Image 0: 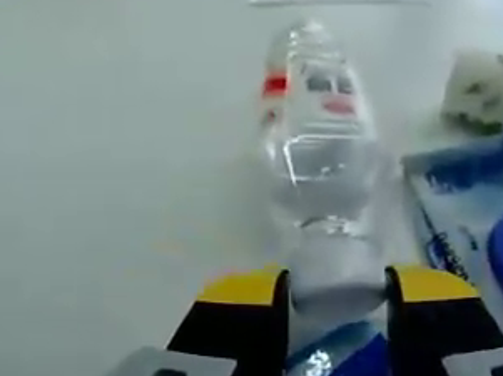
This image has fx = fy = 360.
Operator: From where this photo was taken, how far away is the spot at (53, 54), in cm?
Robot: 27.9 centimeters
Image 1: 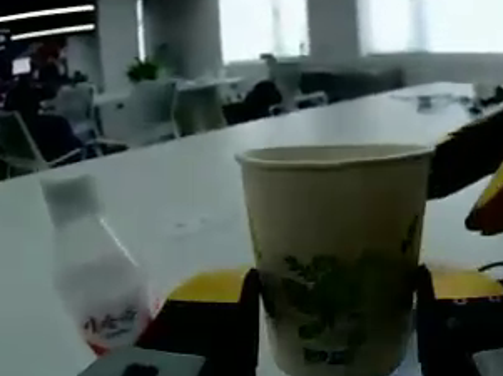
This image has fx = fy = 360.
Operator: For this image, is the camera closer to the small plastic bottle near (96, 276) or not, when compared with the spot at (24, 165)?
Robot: yes
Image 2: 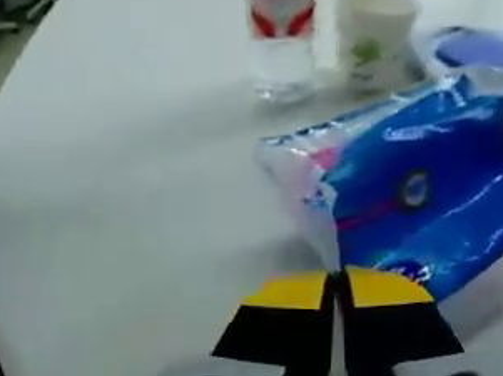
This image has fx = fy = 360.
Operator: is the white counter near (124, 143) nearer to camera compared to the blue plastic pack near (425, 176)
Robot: no
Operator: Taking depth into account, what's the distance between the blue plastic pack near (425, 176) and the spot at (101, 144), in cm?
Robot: 24.8 centimeters
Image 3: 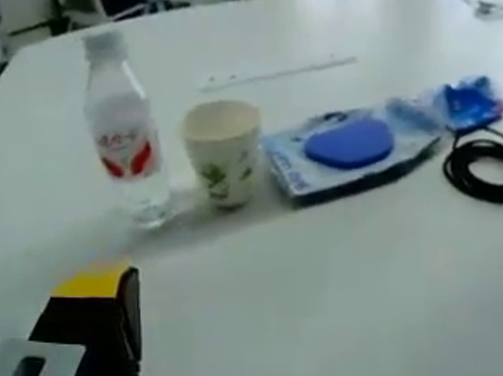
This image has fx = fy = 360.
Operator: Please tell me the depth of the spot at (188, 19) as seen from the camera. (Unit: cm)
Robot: 87.0 centimeters
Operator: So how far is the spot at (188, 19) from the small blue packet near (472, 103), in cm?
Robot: 74.4 centimeters
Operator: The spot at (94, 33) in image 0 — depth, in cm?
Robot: 31.1 centimeters
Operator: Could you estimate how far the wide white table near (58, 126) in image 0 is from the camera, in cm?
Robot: 21.2 centimeters
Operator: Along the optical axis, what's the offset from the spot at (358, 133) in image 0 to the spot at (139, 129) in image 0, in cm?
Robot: 7.5 centimeters
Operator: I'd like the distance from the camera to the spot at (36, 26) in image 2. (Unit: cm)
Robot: 215.0 centimeters
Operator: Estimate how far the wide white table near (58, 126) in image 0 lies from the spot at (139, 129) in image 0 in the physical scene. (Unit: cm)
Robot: 6.2 centimeters
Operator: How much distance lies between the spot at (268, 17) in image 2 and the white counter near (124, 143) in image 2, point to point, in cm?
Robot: 15.1 centimeters
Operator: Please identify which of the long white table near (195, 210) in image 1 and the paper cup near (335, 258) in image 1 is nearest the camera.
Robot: the paper cup
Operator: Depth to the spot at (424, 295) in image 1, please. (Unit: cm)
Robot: 9.4 centimeters
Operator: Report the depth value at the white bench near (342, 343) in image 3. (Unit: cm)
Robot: 22.5 centimeters
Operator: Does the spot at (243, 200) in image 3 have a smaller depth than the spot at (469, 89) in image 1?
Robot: yes
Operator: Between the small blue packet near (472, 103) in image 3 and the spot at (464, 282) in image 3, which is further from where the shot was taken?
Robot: the small blue packet near (472, 103) in image 3
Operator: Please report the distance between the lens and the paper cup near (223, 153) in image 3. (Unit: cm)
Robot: 28.9 centimeters
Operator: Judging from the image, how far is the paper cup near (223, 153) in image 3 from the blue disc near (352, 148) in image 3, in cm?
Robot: 15.6 centimeters
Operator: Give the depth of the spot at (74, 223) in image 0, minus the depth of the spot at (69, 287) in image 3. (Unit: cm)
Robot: 6.2 centimeters
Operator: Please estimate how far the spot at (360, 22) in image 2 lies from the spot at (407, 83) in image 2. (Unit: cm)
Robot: 8.9 centimeters
